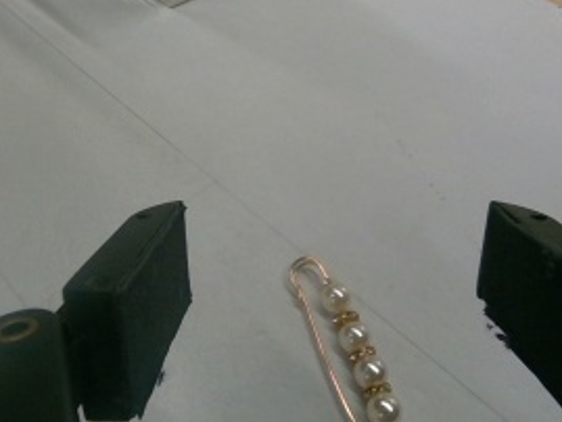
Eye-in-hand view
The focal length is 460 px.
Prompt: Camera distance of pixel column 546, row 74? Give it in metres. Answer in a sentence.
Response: The camera is separated from pixel column 546, row 74 by 0.279 m.

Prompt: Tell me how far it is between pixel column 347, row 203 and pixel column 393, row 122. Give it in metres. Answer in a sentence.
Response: The distance from pixel column 347, row 203 to pixel column 393, row 122 is 0.064 m.

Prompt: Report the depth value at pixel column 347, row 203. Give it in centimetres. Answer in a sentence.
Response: Pixel column 347, row 203 has a depth from the camera of 21.0 cm.

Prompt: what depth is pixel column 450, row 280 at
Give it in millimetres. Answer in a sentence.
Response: Pixel column 450, row 280 is at a depth of 188 mm.

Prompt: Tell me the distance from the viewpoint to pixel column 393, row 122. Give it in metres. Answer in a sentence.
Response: Measured from the camera, pixel column 393, row 122 is 0.245 m away.

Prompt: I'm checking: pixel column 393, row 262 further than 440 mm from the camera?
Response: no

